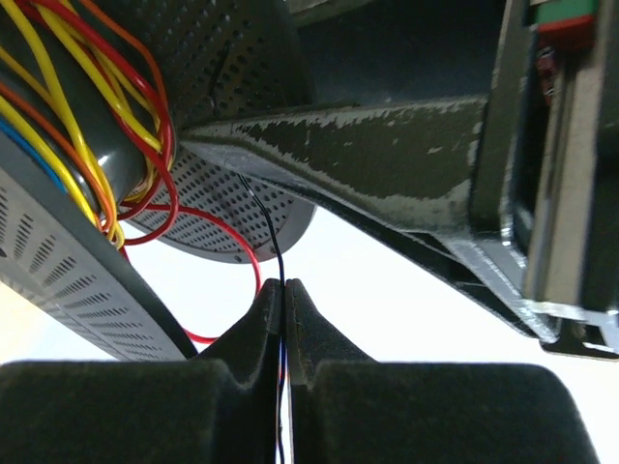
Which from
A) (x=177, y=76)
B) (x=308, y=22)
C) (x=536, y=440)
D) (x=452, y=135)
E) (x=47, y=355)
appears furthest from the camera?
(x=47, y=355)

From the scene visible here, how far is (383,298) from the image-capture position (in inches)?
23.46

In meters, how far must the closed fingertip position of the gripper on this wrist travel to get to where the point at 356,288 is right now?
0.456

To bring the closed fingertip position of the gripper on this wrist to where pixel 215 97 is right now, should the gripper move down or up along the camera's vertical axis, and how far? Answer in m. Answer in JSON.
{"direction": "up", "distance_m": 0.058}

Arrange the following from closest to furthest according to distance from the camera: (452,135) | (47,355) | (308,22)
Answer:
(452,135) < (308,22) < (47,355)

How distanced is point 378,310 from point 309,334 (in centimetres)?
52.1

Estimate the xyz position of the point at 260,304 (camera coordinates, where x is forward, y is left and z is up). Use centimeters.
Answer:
(10.9, 1.3, -1.9)

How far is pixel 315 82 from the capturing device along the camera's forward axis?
0.112 meters

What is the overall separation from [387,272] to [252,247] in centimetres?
44.3

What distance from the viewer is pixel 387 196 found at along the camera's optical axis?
0.213ft

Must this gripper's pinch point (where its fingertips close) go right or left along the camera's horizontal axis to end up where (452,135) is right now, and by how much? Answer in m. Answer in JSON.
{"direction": "right", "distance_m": 0.031}

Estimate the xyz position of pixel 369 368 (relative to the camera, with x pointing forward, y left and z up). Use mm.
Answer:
(33, -5, -11)

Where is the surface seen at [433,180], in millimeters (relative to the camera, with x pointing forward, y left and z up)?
(62, -18, 7)

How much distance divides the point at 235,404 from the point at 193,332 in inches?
22.03

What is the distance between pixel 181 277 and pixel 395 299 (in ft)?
0.984

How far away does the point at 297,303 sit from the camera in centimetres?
11.0

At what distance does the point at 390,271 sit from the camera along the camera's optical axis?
60.1 centimetres

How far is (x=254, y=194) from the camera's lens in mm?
150

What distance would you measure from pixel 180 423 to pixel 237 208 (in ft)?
0.448

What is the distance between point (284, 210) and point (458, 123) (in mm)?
93

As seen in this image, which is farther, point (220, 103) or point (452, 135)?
point (220, 103)

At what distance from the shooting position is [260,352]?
0.254ft

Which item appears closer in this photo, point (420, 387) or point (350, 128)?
point (420, 387)

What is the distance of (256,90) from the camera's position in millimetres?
113

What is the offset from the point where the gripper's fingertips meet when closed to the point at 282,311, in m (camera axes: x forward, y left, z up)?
(-0.043, -0.003, -0.003)

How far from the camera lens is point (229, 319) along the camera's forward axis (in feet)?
1.883

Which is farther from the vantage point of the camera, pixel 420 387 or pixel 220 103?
pixel 220 103
